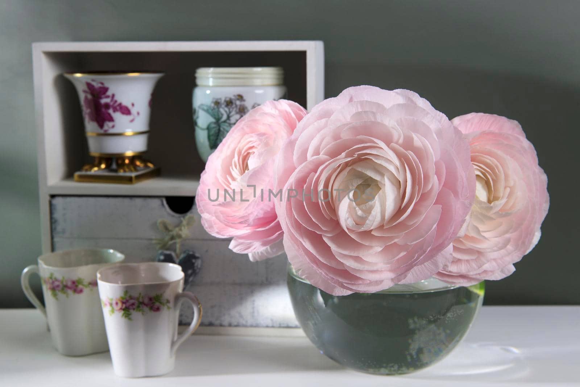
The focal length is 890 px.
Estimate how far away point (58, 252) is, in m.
0.573
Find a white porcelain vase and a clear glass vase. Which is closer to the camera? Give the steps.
White porcelain vase: at (115, 111), depth ≈ 58.1 cm
Clear glass vase: at (387, 322), depth ≈ 47.8 cm
Comparison: 47.8 < 58.1
Closer: clear glass vase
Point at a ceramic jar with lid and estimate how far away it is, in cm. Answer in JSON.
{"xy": [230, 99], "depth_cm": 56.8}
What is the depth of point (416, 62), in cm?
63.0
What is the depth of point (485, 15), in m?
0.622
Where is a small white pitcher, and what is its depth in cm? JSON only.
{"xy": [72, 297], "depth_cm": 53.9}
